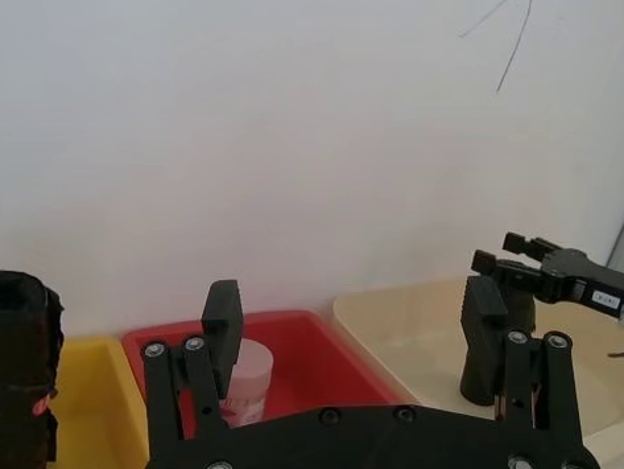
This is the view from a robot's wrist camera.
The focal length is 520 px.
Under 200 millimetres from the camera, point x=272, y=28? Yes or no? No.
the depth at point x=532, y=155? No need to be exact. ~650 millimetres.
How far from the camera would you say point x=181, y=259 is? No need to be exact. ~420 millimetres.
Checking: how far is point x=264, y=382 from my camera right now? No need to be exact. ~409 millimetres.
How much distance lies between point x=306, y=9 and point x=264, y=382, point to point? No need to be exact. ~294 millimetres.
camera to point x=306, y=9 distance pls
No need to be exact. ~411 millimetres.
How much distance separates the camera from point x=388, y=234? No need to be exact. ~556 millimetres.
